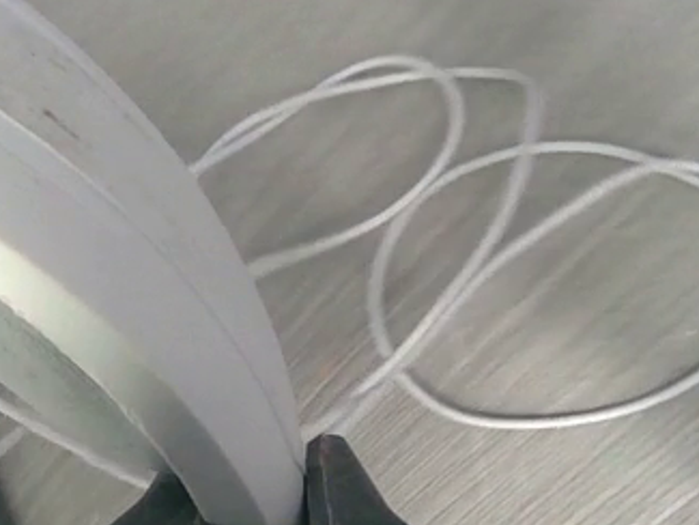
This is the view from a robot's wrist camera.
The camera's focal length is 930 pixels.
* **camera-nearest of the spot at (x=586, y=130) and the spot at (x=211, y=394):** The spot at (x=211, y=394).
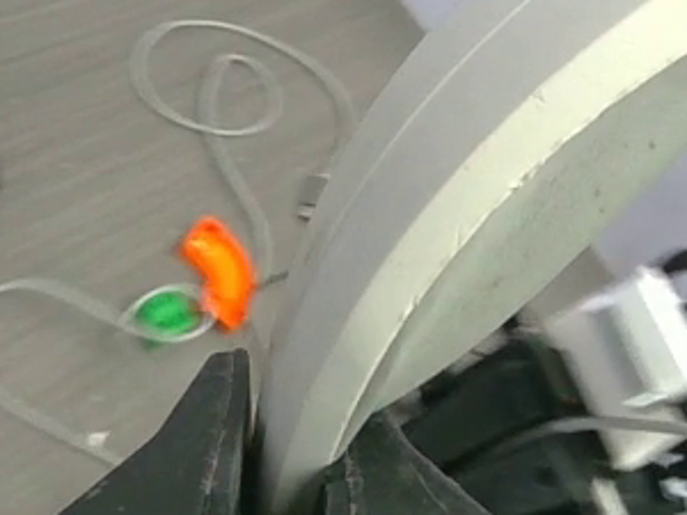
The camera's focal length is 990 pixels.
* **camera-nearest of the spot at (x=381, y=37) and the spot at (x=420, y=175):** The spot at (x=420, y=175).
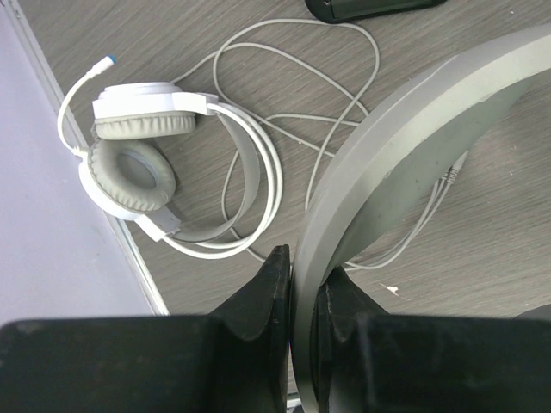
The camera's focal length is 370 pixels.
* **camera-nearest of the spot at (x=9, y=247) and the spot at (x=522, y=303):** The spot at (x=522, y=303).
